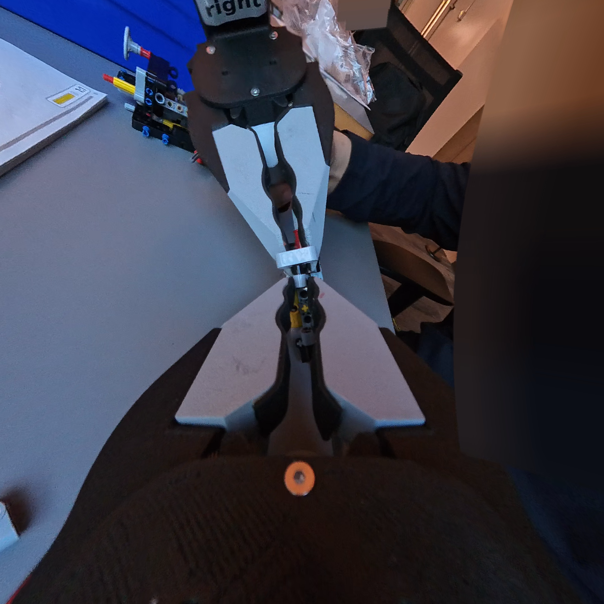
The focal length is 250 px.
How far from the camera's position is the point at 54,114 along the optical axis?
0.190 metres

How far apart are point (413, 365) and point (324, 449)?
0.388ft

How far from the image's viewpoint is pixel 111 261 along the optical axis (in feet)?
0.517

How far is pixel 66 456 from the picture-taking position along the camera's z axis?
0.341 feet

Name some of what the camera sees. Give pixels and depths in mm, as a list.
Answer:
- partly built model (157, 108): 237 mm
- booklet (39, 108): 185 mm

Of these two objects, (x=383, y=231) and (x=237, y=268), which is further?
(x=383, y=231)

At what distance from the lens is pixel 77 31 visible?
0.250 meters

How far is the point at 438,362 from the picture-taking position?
307 millimetres

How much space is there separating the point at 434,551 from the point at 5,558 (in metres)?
0.135

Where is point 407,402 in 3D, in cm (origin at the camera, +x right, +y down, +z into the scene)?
(2.9, 2.7, 6.9)

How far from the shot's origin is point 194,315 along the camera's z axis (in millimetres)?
168

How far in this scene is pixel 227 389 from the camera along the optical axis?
72 mm

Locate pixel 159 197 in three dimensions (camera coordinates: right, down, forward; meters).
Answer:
(-0.117, -0.086, 0.207)

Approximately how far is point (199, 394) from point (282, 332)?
0.039 m

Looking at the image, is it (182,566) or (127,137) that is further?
(127,137)

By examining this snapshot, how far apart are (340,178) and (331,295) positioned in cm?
23.7

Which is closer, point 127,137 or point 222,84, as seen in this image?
point 222,84

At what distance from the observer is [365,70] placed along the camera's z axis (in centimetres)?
61.2
